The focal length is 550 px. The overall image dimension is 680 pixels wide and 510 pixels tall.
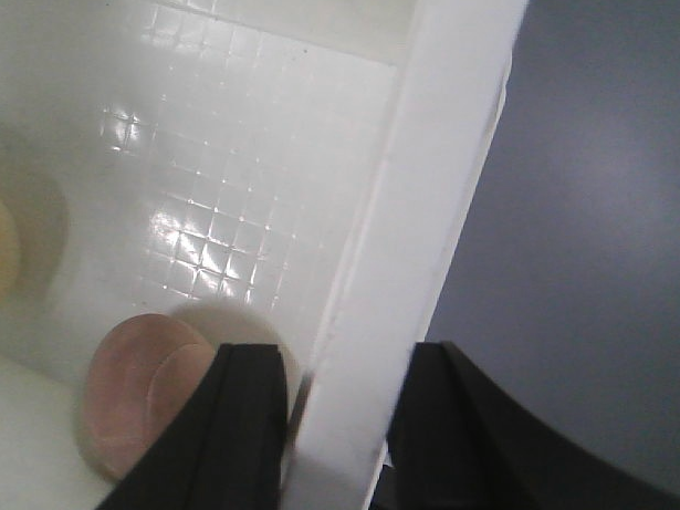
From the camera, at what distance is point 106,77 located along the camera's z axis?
1.097 feet

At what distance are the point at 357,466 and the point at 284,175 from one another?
0.805 ft

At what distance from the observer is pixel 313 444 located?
0.301 feet

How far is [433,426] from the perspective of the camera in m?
0.088

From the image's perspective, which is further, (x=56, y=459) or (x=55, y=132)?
(x=55, y=132)

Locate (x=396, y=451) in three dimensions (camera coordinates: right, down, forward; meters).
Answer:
(0.010, 0.034, 0.097)

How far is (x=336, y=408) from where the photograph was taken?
92 mm

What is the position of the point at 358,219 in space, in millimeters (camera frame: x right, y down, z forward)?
(3, -6, 90)

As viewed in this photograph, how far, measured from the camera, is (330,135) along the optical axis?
12.26 inches

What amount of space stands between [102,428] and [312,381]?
22.5 centimetres

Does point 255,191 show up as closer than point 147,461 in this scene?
No

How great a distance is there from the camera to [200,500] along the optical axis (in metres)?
0.070

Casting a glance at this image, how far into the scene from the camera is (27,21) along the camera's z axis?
0.335 meters

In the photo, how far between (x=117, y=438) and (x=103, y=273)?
117mm

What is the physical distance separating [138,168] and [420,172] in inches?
11.44

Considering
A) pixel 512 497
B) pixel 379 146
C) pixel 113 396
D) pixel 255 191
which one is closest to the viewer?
pixel 512 497

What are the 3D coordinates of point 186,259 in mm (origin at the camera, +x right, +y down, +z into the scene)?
(-95, 3, 338)

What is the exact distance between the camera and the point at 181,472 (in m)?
0.075

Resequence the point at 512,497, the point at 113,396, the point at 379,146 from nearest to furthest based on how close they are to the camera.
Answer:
the point at 512,497 < the point at 379,146 < the point at 113,396

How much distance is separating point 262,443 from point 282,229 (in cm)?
24.7

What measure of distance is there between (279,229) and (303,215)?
0.057ft

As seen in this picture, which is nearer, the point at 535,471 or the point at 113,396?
the point at 535,471

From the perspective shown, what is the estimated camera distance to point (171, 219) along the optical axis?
1.109ft
